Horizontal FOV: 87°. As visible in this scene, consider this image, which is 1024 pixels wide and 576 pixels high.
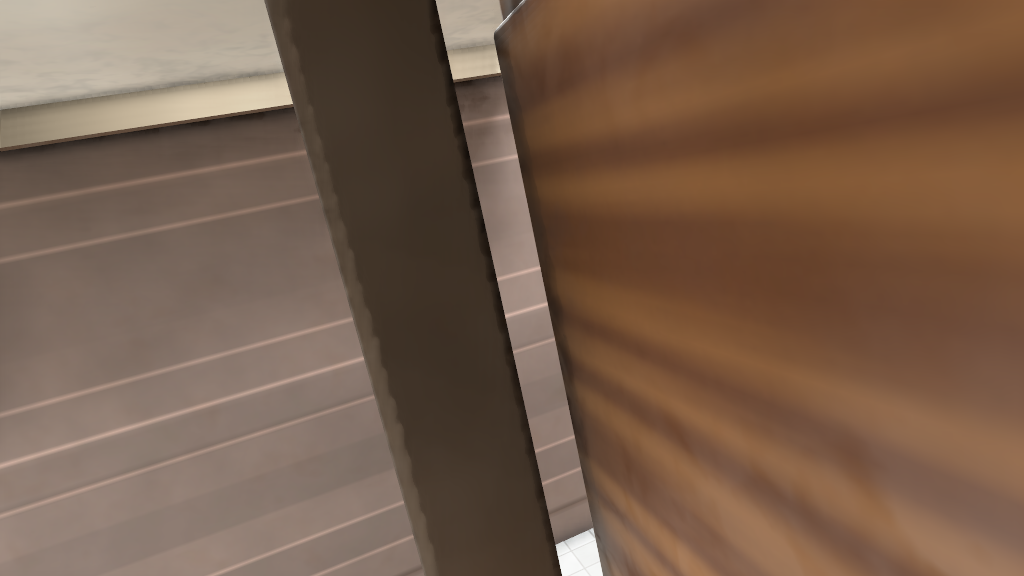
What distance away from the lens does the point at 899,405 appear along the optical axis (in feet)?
0.370

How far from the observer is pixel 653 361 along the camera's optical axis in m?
0.202

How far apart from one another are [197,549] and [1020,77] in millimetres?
925

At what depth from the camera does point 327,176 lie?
22.7 cm

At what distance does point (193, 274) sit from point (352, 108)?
59.3cm

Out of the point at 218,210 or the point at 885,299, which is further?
the point at 218,210

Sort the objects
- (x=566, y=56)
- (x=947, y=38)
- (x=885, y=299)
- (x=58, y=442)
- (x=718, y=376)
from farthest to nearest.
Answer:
(x=58, y=442) → (x=566, y=56) → (x=718, y=376) → (x=885, y=299) → (x=947, y=38)

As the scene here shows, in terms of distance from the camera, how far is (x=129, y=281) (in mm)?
679

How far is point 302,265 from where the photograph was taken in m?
0.745

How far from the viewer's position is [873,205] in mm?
107

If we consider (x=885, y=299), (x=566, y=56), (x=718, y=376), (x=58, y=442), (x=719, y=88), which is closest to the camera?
(x=885, y=299)

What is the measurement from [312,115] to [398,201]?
0.049 metres

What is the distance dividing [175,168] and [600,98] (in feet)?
2.224

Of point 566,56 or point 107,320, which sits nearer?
point 566,56

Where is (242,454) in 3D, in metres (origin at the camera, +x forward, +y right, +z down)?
(0.748, -0.375, 0.232)

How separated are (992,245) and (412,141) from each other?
0.200 metres

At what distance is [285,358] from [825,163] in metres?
0.755

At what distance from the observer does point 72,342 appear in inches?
26.25

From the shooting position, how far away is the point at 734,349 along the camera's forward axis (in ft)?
0.516

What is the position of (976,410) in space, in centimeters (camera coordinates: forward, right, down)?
(9.9, 8.5, 2.2)

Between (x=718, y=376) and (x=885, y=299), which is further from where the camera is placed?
(x=718, y=376)

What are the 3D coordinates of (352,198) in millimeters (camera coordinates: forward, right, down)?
(230, -68, -38)

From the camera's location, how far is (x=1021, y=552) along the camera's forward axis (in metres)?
0.098
